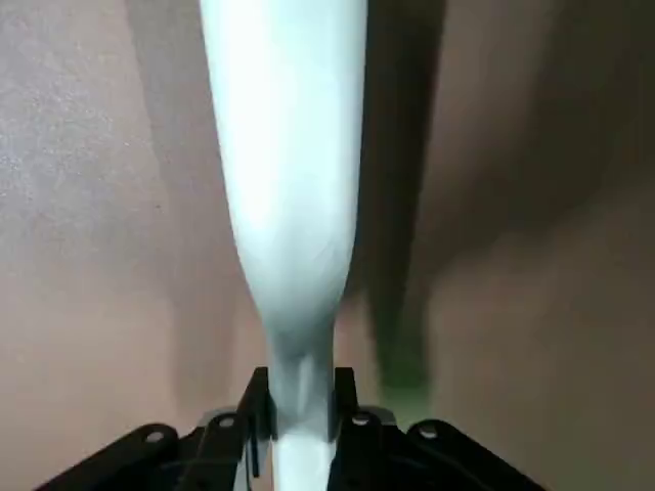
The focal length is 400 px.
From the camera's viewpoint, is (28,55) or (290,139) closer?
(290,139)

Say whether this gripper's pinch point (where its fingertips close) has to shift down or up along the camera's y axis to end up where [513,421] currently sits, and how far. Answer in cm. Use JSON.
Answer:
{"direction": "down", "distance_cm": 5.9}

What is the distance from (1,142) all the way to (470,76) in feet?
0.603

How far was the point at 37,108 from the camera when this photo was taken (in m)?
0.148

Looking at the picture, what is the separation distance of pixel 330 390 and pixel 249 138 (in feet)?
0.290

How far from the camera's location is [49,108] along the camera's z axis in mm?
148

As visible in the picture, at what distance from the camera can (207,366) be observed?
0.215 m

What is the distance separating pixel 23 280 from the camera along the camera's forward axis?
182 mm

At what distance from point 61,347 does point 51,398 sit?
0.040 m

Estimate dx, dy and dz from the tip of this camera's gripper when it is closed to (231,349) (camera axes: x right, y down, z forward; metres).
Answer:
(-0.043, 0.000, 0.055)

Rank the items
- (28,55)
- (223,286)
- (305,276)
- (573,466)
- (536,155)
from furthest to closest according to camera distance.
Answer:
(573,466) > (223,286) > (536,155) > (28,55) > (305,276)

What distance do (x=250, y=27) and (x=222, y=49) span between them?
0.010 metres

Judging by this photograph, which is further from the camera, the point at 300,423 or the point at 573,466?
the point at 573,466

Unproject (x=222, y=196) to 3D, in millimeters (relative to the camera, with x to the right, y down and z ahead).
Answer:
(-45, -21, 169)

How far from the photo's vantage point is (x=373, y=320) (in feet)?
0.682

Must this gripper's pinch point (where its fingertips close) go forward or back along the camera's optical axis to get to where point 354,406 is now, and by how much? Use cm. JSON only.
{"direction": "back", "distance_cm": 3.7}

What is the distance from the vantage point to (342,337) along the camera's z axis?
0.212 metres

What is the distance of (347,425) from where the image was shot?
4.21 inches

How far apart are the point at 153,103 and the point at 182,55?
2.2 centimetres

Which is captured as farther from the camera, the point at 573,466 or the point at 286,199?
the point at 573,466

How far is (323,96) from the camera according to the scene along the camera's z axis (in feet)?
0.329

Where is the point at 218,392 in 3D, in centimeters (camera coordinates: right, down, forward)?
(-6.3, 8.3, 22.5)

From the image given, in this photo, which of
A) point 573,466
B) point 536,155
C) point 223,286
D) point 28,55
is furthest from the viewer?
point 573,466

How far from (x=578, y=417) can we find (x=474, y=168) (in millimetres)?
199

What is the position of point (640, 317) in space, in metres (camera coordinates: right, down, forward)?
(0.174, 0.039, 0.220)

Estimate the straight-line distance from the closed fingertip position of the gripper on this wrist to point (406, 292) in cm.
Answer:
7.3

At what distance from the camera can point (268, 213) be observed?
111 mm
